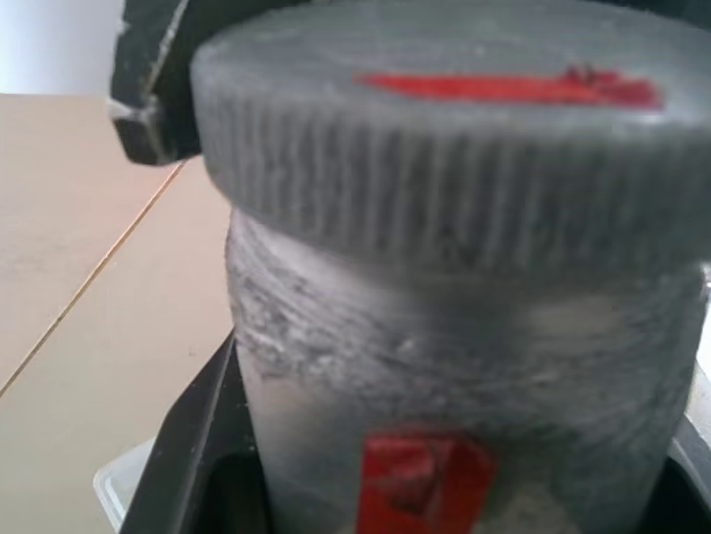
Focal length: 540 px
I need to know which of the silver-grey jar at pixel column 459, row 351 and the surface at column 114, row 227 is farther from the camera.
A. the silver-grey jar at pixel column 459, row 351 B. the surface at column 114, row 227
B. the surface at column 114, row 227

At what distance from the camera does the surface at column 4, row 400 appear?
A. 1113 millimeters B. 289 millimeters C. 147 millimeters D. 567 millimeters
B. 289 millimeters

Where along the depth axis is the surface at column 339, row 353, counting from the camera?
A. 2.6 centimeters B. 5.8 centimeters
B. 5.8 centimeters

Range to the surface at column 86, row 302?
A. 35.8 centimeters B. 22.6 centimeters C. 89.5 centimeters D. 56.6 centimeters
A. 35.8 centimeters

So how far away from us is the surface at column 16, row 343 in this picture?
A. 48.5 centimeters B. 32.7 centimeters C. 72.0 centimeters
B. 32.7 centimeters

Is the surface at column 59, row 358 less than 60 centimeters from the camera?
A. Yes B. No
A. Yes

